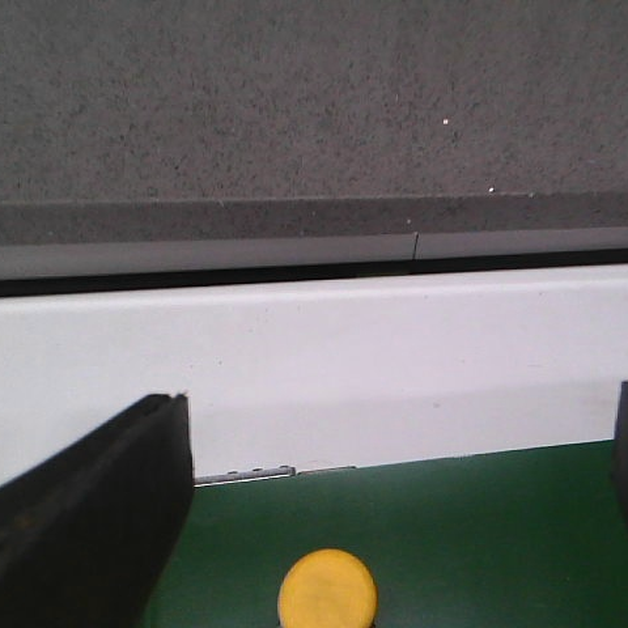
Which sits nearest the claw tips: the yellow button or the green conveyor belt? yellow button
